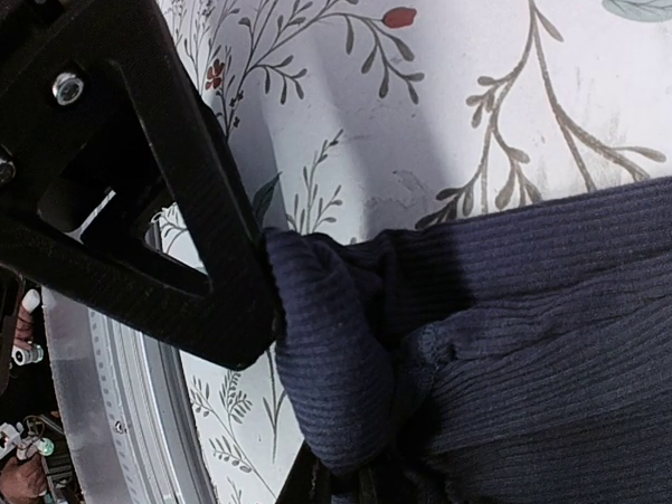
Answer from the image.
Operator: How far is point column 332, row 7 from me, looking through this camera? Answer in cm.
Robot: 11.0 cm
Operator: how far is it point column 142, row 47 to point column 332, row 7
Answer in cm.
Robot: 7.8 cm
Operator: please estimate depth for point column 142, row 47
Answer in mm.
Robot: 57 mm
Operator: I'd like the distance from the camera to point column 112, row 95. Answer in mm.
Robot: 65 mm
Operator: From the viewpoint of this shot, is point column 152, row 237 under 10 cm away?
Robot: No
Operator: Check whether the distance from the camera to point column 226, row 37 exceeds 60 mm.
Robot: Yes
